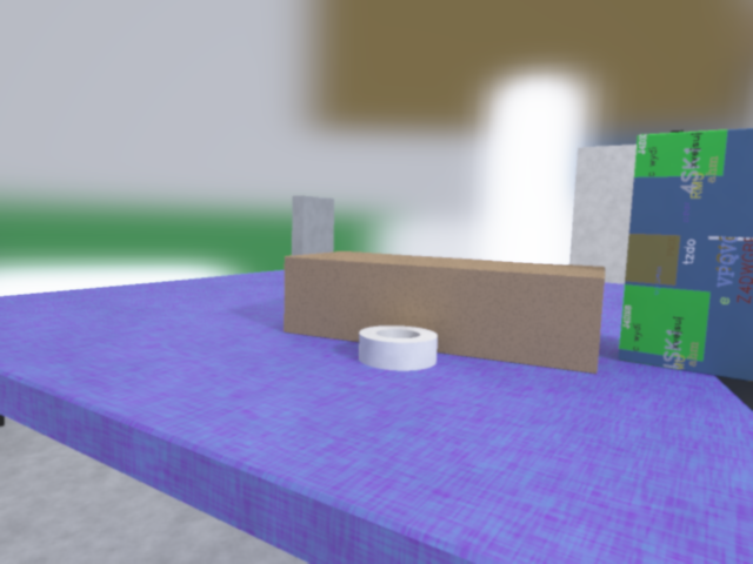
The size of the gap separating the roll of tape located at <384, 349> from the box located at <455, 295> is 0.005 meters.
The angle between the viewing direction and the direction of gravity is 83 deg.
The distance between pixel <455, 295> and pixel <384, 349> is 0.075 meters.
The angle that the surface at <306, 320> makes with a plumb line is 0 deg.
